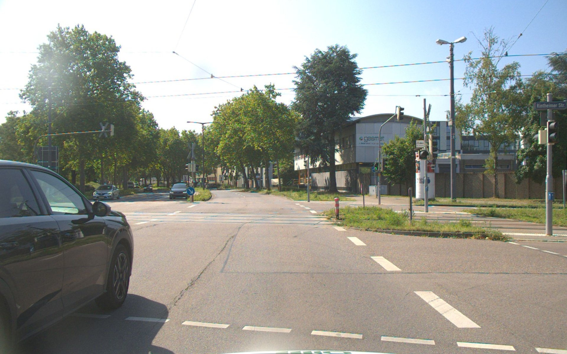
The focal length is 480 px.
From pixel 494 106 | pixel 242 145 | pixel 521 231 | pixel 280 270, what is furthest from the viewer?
pixel 242 145

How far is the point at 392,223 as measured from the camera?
14.1 metres

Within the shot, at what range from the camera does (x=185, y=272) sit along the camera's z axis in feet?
26.0

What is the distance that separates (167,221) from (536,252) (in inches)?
506

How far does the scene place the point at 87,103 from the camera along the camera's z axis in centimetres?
4858

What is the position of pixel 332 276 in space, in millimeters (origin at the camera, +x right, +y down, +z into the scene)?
(702, 1568, 7619)

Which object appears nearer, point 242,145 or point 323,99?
point 323,99

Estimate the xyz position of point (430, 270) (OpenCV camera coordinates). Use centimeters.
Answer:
(243, 156, 814)

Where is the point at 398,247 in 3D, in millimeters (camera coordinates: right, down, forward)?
(2465, 1575, 10651)

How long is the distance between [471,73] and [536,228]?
28.0 meters

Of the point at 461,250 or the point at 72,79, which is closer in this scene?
the point at 461,250

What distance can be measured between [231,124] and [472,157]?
3376 centimetres

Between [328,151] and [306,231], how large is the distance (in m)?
45.1

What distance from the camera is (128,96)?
55.9 metres

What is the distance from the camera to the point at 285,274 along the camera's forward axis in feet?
25.3

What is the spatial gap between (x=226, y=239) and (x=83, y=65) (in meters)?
52.7

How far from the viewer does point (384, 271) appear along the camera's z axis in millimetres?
8061

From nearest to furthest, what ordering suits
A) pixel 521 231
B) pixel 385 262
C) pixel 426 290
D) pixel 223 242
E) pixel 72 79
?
1. pixel 426 290
2. pixel 385 262
3. pixel 223 242
4. pixel 521 231
5. pixel 72 79

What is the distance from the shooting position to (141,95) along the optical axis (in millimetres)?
57431

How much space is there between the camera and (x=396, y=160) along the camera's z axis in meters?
48.8

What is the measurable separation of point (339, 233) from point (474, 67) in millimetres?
32277

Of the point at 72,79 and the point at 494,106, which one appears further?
the point at 72,79

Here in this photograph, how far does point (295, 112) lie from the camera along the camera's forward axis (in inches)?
2419
